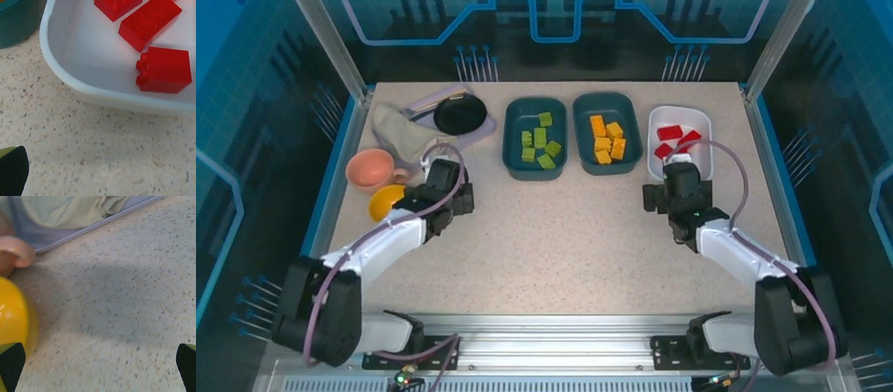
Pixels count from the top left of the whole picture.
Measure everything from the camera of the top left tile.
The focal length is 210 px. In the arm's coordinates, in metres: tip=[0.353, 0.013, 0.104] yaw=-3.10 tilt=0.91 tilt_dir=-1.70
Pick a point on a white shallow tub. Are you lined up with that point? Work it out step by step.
White shallow tub: at (116, 95)
Spot straight below the gripper: (106, 166)
Error right in the picture ≈ -0.003 m
Error up in the picture ≈ 0.039 m
Picture right, in the arm's axes = (cos(yaw), sin(yaw)) = (cos(-3.10), sin(-3.10)) = (-0.999, -0.042)
Picture up, in the arm's axes = (-sin(yaw), cos(yaw)) = (0.042, -0.999)
Move = error right × picture right + error up × picture up = -0.003 × (-0.999, -0.042) + 0.039 × (0.042, -0.999) = (0.005, -0.039) m
New position = tip + move = (0.353, 0.013) + (0.005, -0.039) = (0.358, -0.026) m
Distance to move = √(0.005² + (-0.039)²) = 0.039 m
Lined up (within 0.02 m)? 0.039 ≥ 0.02, so no
